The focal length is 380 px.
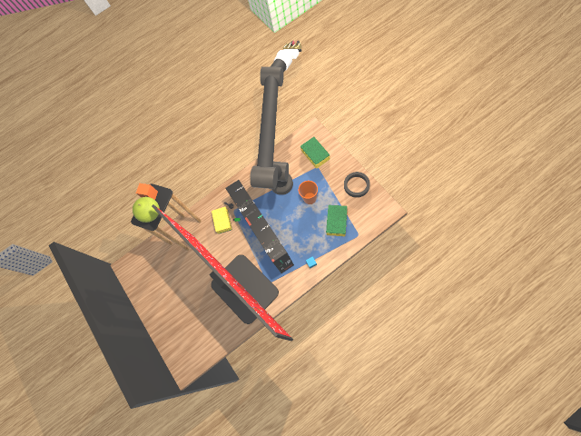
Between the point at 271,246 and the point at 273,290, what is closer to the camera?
the point at 271,246

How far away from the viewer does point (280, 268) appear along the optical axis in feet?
4.417

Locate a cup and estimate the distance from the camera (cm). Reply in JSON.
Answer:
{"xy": [308, 192], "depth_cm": 149.2}

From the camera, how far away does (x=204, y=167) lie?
2509 millimetres

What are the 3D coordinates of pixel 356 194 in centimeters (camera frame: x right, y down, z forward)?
(24.9, -8.8, 145.2)

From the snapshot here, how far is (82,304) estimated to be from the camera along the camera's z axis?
1.145 m

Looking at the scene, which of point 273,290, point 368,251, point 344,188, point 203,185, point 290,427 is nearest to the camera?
point 273,290

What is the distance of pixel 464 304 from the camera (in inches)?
79.71

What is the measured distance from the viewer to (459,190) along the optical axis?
2.235 m

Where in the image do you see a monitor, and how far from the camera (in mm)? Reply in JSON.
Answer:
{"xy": [243, 276], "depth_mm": 1418}

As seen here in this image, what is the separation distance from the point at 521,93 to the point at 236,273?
2145 mm

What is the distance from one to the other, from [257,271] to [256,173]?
399 millimetres

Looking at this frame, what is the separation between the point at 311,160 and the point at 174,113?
1.560m

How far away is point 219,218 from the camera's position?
1.482 meters

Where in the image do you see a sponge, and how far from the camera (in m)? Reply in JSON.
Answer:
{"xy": [315, 153], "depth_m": 1.515}

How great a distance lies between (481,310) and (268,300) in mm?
1263

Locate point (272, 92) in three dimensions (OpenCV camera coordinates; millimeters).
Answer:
(-63, -451, 1373)

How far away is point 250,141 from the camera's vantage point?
2.531 m

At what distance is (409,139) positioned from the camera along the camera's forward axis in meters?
2.384

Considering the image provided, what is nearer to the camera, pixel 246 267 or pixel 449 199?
pixel 246 267
